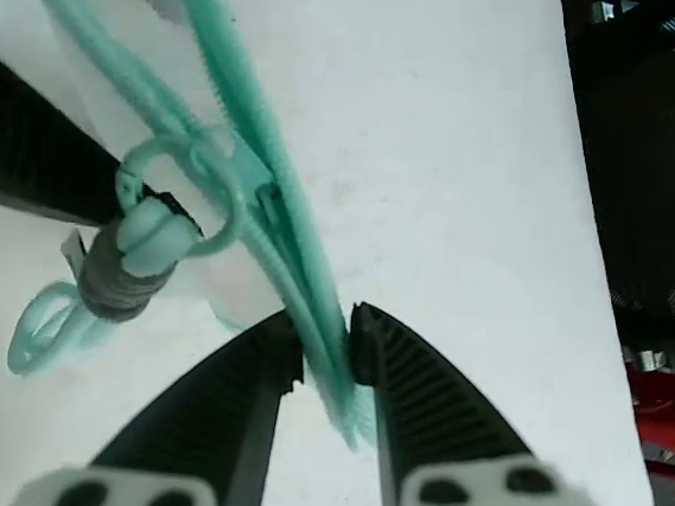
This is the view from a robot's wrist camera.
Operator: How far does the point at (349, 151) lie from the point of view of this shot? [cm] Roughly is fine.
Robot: Somewhere near 38 cm.
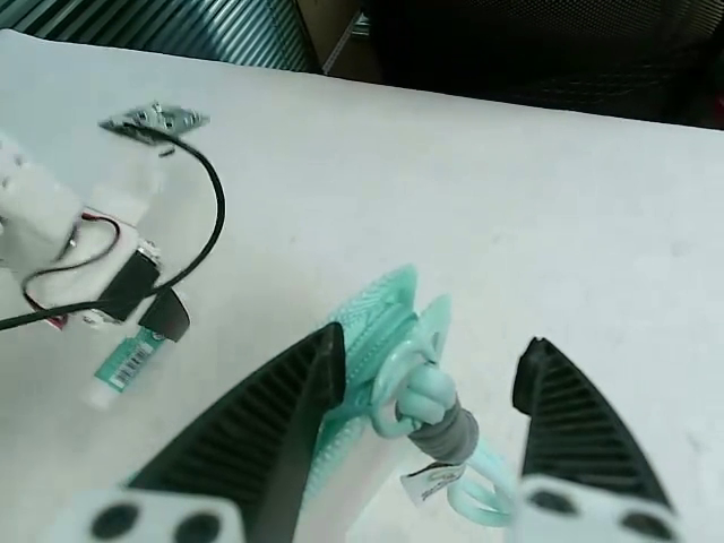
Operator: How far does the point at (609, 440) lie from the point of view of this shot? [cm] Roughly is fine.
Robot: Somewhere near 9 cm.
